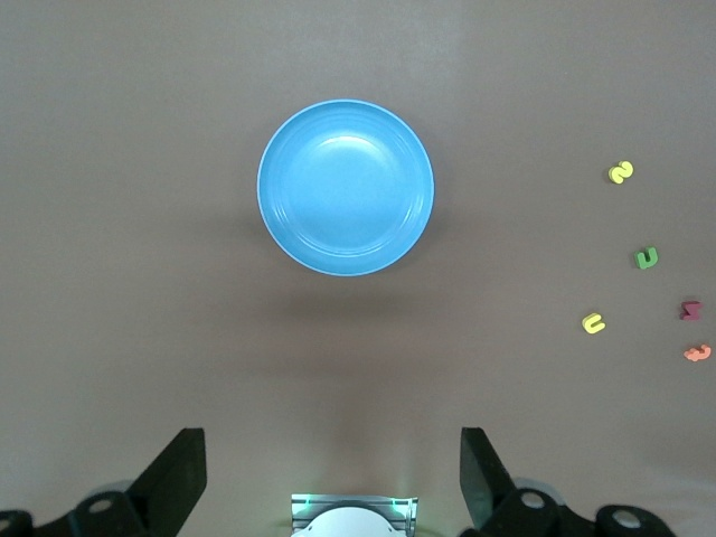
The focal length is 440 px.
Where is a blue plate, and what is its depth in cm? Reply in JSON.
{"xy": [347, 187], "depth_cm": 50.2}
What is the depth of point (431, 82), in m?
0.472
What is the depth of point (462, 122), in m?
0.486
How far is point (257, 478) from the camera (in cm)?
64.8
